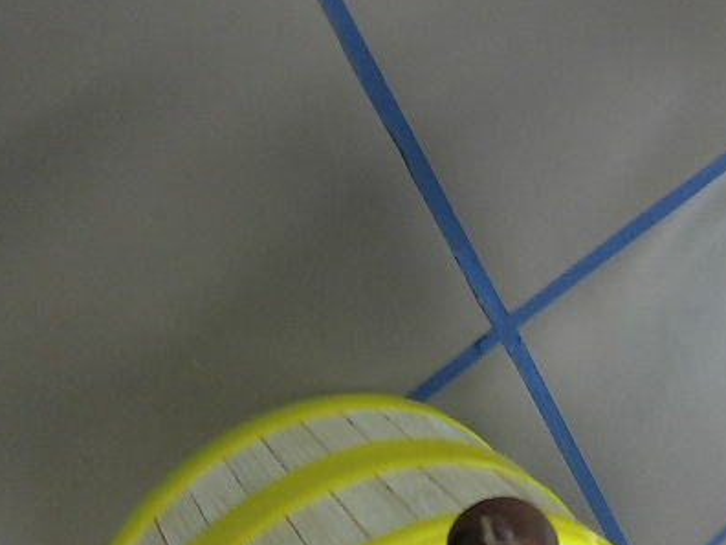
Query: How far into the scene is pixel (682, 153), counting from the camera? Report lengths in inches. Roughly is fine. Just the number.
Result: 17
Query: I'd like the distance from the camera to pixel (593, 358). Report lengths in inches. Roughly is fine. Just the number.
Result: 17
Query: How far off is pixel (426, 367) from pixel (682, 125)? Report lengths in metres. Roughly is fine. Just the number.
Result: 0.18
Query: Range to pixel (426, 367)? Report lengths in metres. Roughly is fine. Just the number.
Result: 0.40
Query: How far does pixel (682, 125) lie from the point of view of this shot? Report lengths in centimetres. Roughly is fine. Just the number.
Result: 43
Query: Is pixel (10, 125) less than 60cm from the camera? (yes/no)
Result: Yes
